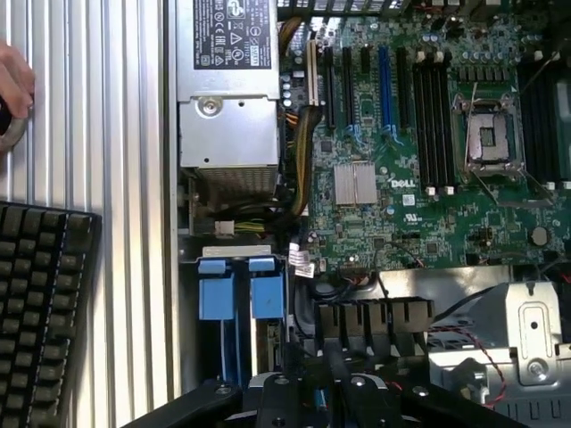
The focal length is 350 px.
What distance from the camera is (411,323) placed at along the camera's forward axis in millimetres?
291

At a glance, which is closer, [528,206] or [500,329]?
[500,329]

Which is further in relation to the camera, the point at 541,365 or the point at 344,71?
the point at 344,71

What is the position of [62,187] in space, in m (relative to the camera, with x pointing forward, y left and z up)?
(0.376, 0.241, 0.033)

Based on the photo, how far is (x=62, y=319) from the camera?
0.33 meters

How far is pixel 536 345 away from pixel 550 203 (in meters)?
0.17

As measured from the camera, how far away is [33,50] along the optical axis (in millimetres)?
385

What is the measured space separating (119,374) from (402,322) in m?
0.29

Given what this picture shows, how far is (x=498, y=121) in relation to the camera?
0.39 meters

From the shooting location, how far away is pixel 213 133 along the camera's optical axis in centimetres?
22.2

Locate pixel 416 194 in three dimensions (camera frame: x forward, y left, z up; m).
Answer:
(0.376, -0.141, 0.025)

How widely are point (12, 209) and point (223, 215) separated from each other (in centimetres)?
22.0

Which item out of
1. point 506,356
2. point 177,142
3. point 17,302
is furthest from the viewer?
point 17,302

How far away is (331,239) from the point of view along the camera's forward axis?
14.42 inches

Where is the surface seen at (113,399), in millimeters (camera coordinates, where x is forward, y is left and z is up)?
(367, 181, -191)

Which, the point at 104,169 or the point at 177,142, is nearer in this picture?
the point at 177,142

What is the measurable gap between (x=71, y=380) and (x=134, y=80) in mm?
324

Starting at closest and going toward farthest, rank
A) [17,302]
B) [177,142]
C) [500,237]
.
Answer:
[177,142] < [17,302] < [500,237]

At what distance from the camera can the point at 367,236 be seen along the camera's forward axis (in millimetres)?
369

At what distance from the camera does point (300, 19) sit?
314 millimetres

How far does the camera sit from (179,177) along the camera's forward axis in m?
0.22

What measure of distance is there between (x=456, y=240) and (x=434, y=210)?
4.0cm

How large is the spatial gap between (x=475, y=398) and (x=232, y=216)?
224 millimetres
